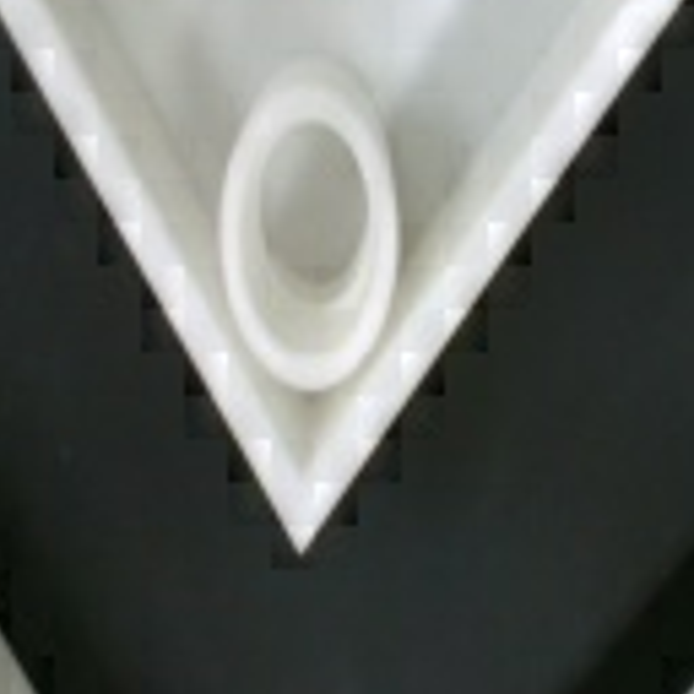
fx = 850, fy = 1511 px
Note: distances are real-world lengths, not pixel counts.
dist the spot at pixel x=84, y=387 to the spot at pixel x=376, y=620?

approximately 7.2 centimeters

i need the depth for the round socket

approximately 18.6 centimeters

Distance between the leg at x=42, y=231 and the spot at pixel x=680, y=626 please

leg not found

